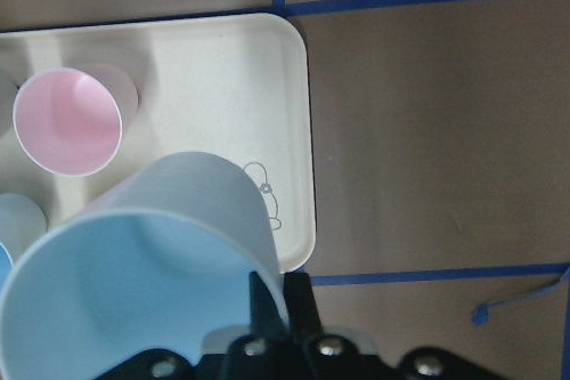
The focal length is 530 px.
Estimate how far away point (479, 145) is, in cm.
43.5
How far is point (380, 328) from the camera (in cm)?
48.3
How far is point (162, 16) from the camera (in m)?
0.42
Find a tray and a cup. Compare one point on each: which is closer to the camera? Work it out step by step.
Tray: at (221, 82), depth ~ 43.3 cm
Cup: at (147, 271), depth ~ 19.4 cm
Depths: 19.4 < 43.3
Closer: cup
